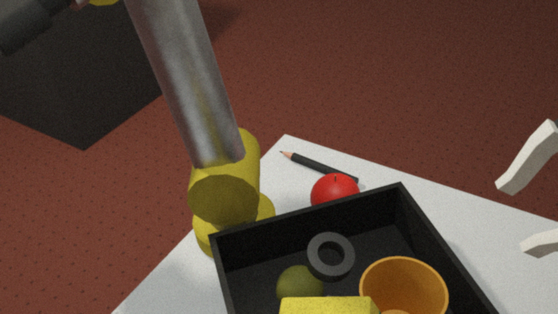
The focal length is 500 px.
Q1. Quick one: depth of the ball at pixel (298, 284)? (in m) Return JSON.
A1. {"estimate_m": 0.57}

Q2. Depth ordering question: the marker at pixel (315, 165) in front of the spot at (83, 152) relative to the camera? Return JSON.
A2. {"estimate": true}

Q3. depth of the spot at (274, 304)
(in m) Return JSON.
A3. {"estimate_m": 0.61}

Q4. Which one's nearer, the spot at (297, 26) or the spot at (49, 152)? Return JSON.
A4. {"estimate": "spot at (49, 152)"}

Q5. What is the distance between the camera and the spot at (75, 280)? (in m) Return JSON.
A5. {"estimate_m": 1.44}

Q6. Which of the two, the spot at (337, 43) or the spot at (449, 301), is further from the camera? Return JSON.
A6. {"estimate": "spot at (337, 43)"}

